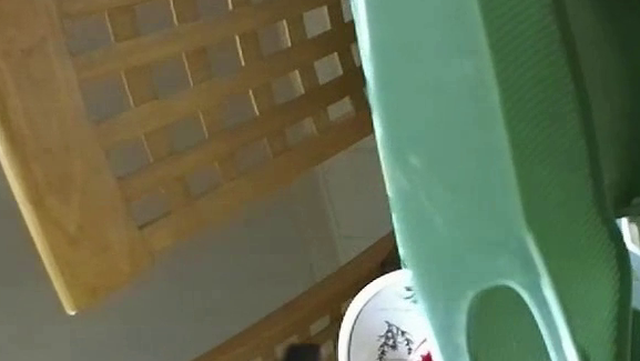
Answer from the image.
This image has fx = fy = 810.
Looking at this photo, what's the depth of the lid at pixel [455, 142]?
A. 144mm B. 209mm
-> A. 144mm
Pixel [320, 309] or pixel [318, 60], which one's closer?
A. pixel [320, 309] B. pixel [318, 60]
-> B. pixel [318, 60]
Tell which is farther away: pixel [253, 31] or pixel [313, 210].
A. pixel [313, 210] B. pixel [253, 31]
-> A. pixel [313, 210]
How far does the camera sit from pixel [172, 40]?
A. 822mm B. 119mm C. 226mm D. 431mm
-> A. 822mm
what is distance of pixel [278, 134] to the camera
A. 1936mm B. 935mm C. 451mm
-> B. 935mm
